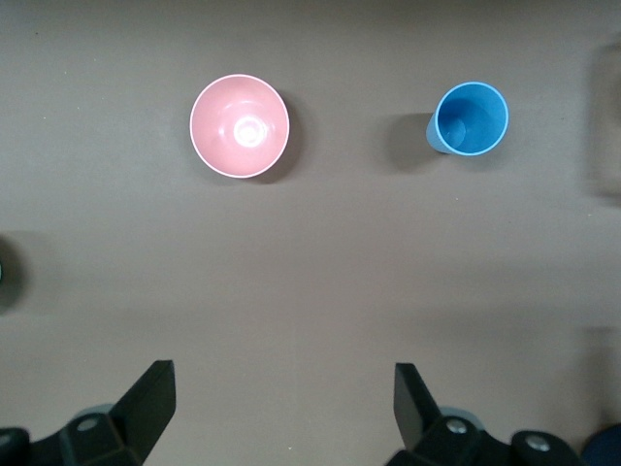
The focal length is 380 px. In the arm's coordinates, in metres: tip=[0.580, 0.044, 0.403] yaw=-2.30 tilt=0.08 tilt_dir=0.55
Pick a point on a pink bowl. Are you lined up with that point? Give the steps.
Pink bowl: at (240, 116)
Where the gripper would land: (325, 249)
Gap right in the picture ≈ -0.120 m
Gap up in the picture ≈ 0.194 m
Picture right, in the arm's axes = (cos(yaw), sin(yaw)) = (cos(-2.30), sin(-2.30)) = (-0.666, -0.746)
Picture up, in the arm's axes = (-sin(yaw), cos(yaw)) = (0.746, -0.666)
Move = gap right × picture right + gap up × picture up = -0.120 × (-0.666, -0.746) + 0.194 × (0.746, -0.666) = (0.225, -0.040) m
Target = tip + move = (0.580, 0.044) + (0.225, -0.040) = (0.805, 0.004) m
Distance to move = √(0.225² + (-0.040)²) = 0.229 m
Lined up (within 0.02 m)? 0.229 ≥ 0.02, so no
